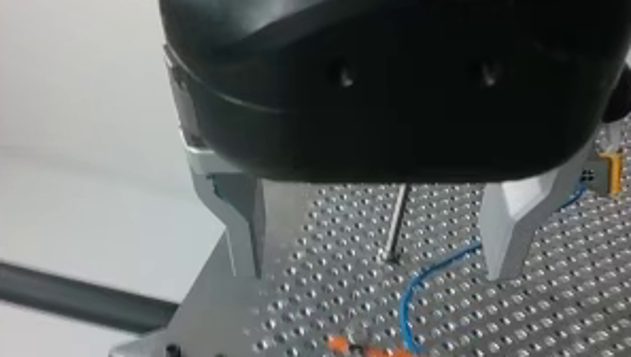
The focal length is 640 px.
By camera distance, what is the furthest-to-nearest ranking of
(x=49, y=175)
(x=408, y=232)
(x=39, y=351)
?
(x=49, y=175)
(x=39, y=351)
(x=408, y=232)

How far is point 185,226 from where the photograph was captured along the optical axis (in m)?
1.655

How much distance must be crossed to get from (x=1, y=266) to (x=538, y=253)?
1.393 ft

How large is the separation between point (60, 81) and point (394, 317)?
1.443m

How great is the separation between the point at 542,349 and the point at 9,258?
4.423ft

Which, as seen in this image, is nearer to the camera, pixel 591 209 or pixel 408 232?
pixel 408 232

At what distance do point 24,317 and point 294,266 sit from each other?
106.0cm

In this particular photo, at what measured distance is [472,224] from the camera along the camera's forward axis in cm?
56.5

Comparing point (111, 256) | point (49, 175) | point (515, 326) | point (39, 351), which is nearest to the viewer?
point (515, 326)

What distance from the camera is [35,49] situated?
1634mm

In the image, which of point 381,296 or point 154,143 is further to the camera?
point 154,143

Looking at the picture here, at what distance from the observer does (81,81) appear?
1.650 m

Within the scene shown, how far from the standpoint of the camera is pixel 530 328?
459 millimetres

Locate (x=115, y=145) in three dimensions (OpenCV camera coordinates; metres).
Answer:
(-0.527, -0.086, 1.724)

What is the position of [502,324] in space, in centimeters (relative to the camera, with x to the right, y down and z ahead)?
(13.4, 10.4, 45.5)

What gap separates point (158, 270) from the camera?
1.504 metres

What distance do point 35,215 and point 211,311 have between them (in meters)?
1.341

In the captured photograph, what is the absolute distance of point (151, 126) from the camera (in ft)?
5.459

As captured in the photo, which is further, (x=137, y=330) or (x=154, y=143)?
(x=154, y=143)

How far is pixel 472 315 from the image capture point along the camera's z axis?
0.462 meters

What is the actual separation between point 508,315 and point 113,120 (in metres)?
1.410

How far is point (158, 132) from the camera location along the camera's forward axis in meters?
1.668

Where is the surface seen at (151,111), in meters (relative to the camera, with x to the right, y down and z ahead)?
(-0.410, -0.167, 1.642)
